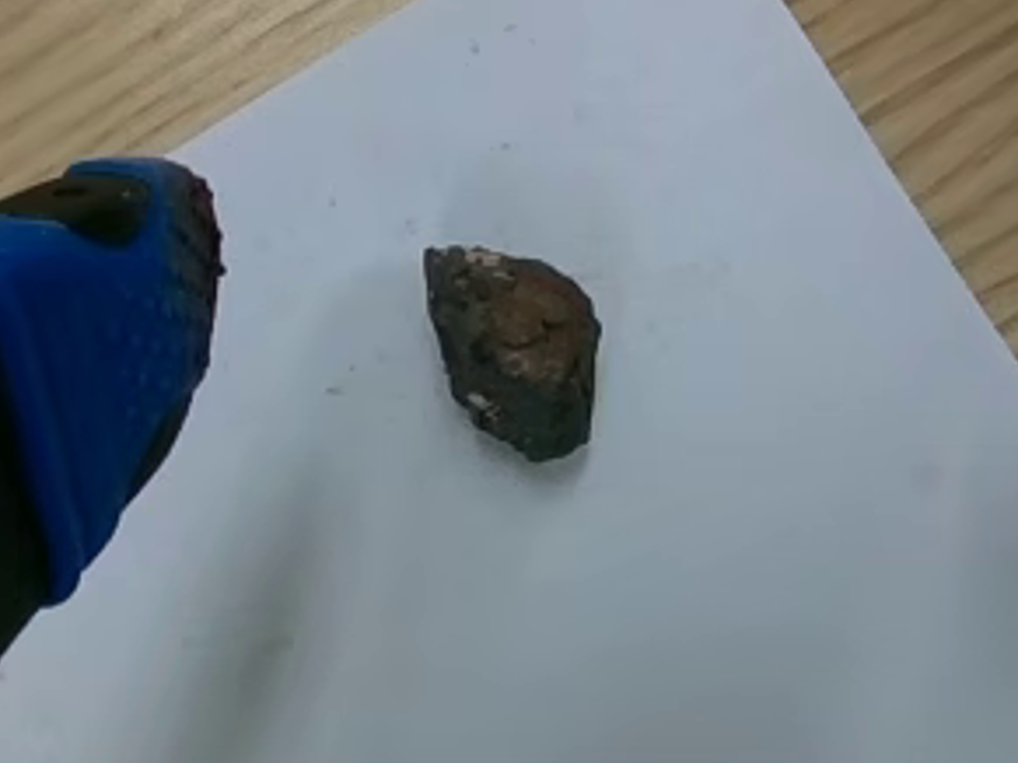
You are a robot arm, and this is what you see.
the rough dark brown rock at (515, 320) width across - 1.8 centimeters
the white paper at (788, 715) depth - 18.0 centimeters
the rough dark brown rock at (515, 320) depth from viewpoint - 15.9 centimeters
